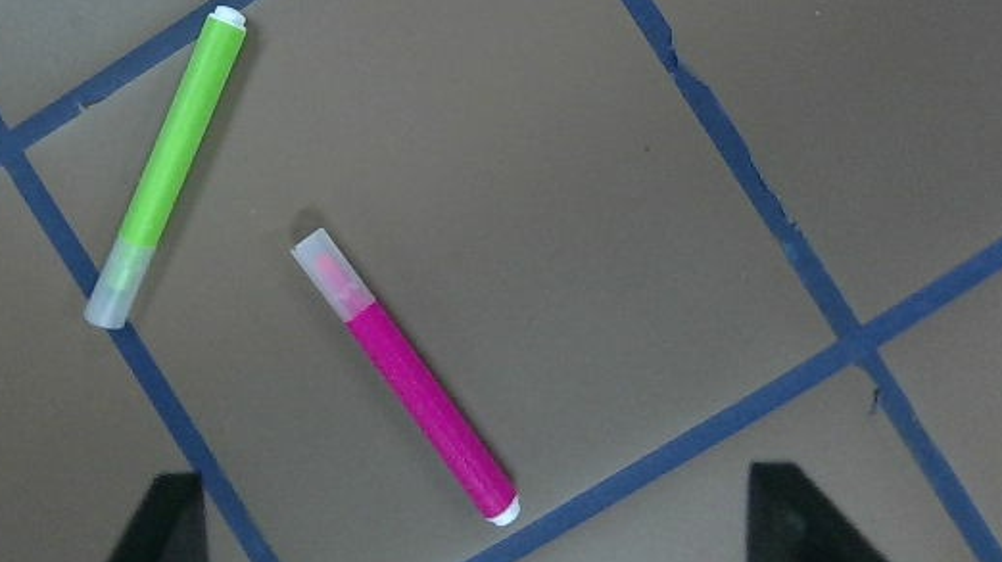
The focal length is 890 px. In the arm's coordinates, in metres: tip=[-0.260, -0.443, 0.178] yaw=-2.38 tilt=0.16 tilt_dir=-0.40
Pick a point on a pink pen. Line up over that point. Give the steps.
Pink pen: pixel (471, 463)
Going straight down, the gripper lands at: (469, 330)
Gap right in the picture ≈ 0.000 m
Gap up in the picture ≈ -0.048 m
Picture right, in the arm's axes = (cos(yaw), sin(yaw)) = (cos(-2.38), sin(-2.38)) = (-0.724, -0.690)
Picture up, in the arm's axes = (-sin(yaw), cos(yaw)) = (0.690, -0.724)
Move = gap right * picture right + gap up * picture up = 0.000 * (-0.724, -0.690) + (-0.048) * (0.690, -0.724) = (-0.033, 0.035) m
New position = tip + move = (-0.260, -0.443) + (-0.033, 0.035) = (-0.293, -0.408) m
Length of the move = sqrt((-0.033)^2 + 0.035^2) = 0.048 m
Lined up already (within 0.02 m)? 0.048 >= 0.02, so no
